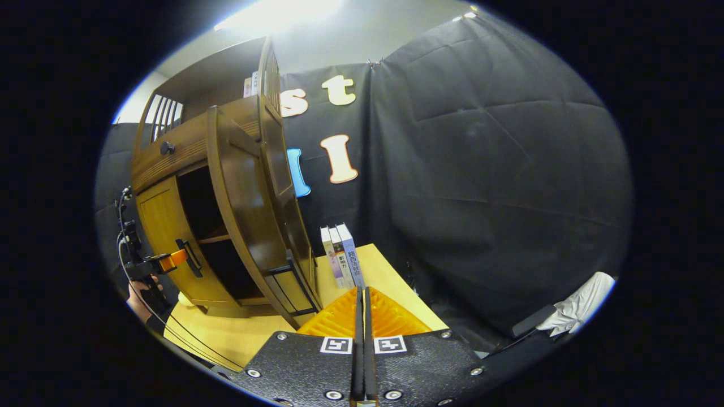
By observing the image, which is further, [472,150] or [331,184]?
[331,184]

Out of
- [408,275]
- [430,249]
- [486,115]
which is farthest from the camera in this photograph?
[408,275]

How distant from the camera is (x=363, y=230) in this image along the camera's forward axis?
1.123m

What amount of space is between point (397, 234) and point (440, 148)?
62.3cm

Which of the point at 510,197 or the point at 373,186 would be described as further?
the point at 373,186

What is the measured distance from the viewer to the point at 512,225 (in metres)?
0.392

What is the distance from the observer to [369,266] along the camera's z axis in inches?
29.30

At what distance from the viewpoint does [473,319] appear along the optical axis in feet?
2.007

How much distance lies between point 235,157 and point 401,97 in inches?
31.81

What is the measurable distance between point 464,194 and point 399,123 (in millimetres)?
486

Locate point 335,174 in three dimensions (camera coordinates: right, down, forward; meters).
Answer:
(-0.160, -0.215, 1.014)

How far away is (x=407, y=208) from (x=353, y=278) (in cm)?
44.0

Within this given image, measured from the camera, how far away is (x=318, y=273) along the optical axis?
0.751 metres

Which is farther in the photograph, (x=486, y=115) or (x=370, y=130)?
(x=370, y=130)

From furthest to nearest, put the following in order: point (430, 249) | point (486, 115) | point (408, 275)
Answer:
point (408, 275) → point (430, 249) → point (486, 115)

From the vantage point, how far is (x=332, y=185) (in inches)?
40.18

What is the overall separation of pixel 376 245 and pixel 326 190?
49.1 centimetres

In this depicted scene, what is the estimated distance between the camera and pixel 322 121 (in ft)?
3.072

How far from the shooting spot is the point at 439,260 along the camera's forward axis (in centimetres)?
71.1

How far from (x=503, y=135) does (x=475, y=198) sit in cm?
24.6

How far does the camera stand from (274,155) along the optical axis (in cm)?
41.9

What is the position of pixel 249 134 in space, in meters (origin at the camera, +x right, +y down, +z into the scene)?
(-0.251, -0.183, 0.311)

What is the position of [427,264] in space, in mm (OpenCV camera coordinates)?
(310, 313, 801)
